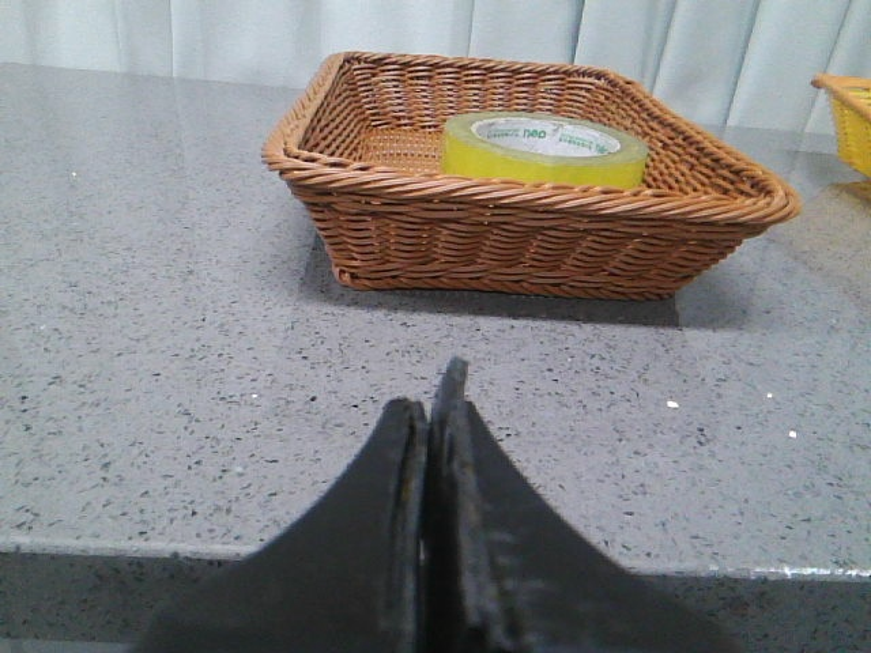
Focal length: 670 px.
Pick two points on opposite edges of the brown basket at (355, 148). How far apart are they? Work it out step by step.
True span ≈ 23.3 cm
Edges: (269, 167), (789, 186)
Span in the image = √((789 − 269)² + (186 − 167)²) = 520 px
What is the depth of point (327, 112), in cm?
41.9
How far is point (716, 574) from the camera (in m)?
0.191
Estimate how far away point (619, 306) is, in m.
0.333
